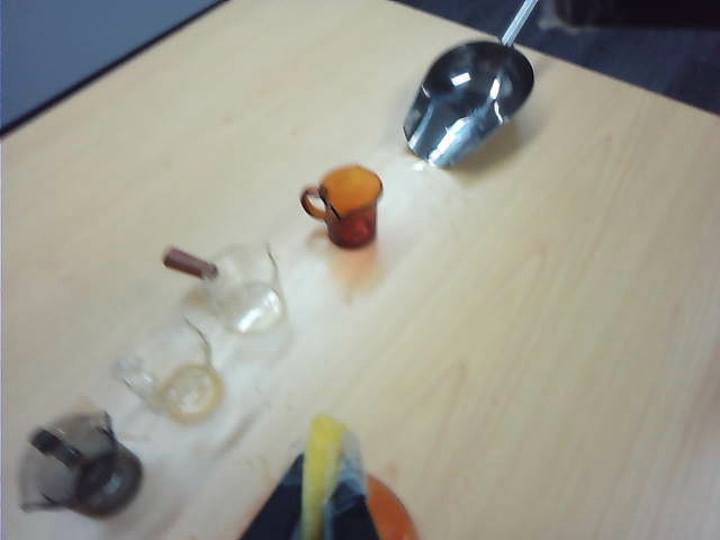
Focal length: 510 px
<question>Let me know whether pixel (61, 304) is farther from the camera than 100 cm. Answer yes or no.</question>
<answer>no</answer>
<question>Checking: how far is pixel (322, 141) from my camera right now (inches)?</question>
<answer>23.3 in</answer>
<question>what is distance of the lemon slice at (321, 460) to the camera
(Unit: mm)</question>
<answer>98 mm</answer>
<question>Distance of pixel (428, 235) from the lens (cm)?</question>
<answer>51.1 cm</answer>
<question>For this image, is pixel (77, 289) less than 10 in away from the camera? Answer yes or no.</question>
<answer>no</answer>
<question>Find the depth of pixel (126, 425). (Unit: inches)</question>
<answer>15.7 in</answer>
